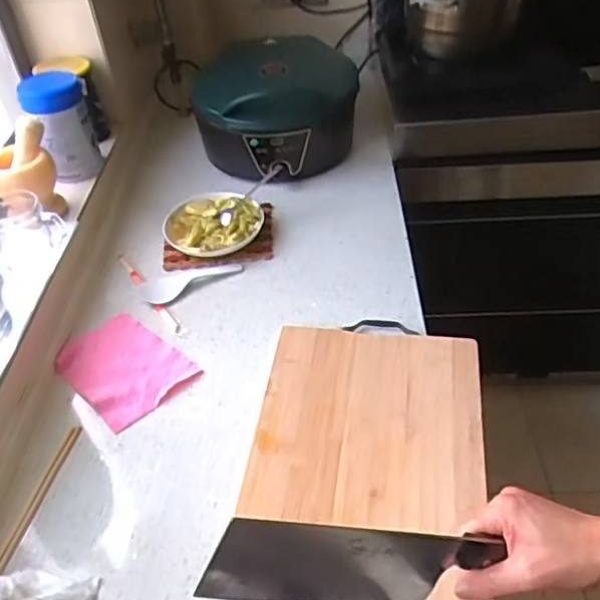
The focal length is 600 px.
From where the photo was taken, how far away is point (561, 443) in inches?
69.89

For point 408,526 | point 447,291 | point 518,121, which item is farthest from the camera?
point 447,291

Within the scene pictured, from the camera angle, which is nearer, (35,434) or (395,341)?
(35,434)

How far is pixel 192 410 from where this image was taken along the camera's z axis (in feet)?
2.597

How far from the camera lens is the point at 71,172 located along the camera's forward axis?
103.6 centimetres

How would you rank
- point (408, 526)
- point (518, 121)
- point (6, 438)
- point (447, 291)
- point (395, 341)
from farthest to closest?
point (447, 291) > point (518, 121) > point (395, 341) > point (6, 438) > point (408, 526)

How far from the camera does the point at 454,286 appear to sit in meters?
1.500

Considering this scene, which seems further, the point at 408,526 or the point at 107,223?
the point at 107,223

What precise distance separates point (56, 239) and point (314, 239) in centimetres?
42.3

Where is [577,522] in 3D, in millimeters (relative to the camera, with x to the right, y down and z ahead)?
(196, 157, 424)

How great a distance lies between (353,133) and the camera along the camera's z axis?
1.223 m

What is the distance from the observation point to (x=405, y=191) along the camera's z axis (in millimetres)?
1279

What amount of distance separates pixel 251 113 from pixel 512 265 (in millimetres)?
762

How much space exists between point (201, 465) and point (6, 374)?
279 millimetres

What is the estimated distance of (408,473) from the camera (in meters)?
0.692

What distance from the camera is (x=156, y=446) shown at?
2.468ft

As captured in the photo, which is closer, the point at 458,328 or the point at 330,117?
the point at 330,117

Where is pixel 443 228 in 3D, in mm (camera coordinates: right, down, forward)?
(331, -165, 1385)

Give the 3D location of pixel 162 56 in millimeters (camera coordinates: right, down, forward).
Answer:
(-301, -531, 1310)

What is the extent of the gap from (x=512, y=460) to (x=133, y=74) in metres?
1.453

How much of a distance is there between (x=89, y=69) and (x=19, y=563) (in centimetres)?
82.2

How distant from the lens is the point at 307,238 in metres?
1.057

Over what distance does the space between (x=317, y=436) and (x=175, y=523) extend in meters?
0.193
